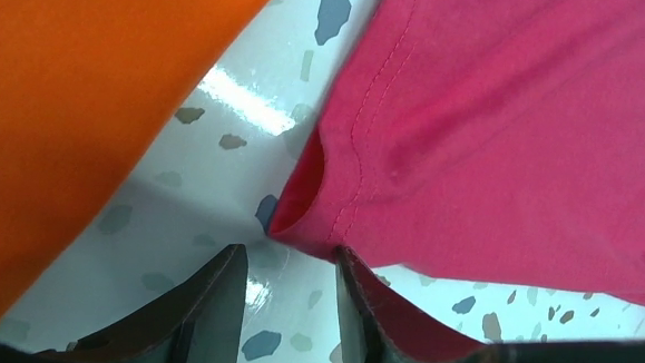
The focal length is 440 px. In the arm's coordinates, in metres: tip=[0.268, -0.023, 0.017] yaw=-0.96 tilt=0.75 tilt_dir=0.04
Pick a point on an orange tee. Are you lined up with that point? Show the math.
Orange tee: pixel (89, 17)
Spot straight below the gripper: (279, 245)
Gap right in the picture ~ -0.054 m
Gap up in the picture ~ 0.071 m
Picture right, in the arm's axes = (cos(yaw), sin(yaw)) = (cos(-0.96), sin(-0.96)) = (0.574, -0.819)
Picture up, in the arm's axes = (-sin(yaw), cos(yaw)) = (0.819, 0.574)
Move = gap right * picture right + gap up * picture up = -0.054 * (0.574, -0.819) + 0.071 * (0.819, 0.574) = (0.027, 0.085) m
New position = tip + move = (0.268, -0.023) + (0.027, 0.085) = (0.295, 0.062) m
Length of the move = sqrt(0.027**2 + 0.085**2) = 0.089 m
Lined up (within 0.02 m)? 0.089 >= 0.02, so no
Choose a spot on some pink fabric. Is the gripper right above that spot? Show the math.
Pink fabric: pixel (486, 146)
Spot straight below the gripper: (279, 245)
Gap right in the picture ~ 0.102 m
Gap up in the picture ~ 0.029 m
Picture right, in the arm's axes = (cos(yaw), sin(yaw)) = (cos(-0.96), sin(-0.96)) = (0.574, -0.819)
Picture up, in the arm's axes = (-sin(yaw), cos(yaw)) = (0.819, 0.574)
Move = gap right * picture right + gap up * picture up = 0.102 * (0.574, -0.819) + 0.029 * (0.819, 0.574) = (0.082, -0.067) m
New position = tip + move = (0.268, -0.023) + (0.082, -0.067) = (0.350, -0.090) m
Length of the move = sqrt(0.082**2 + (-0.067)**2) = 0.106 m
Lined up (within 0.02 m)? 0.106 >= 0.02, so no
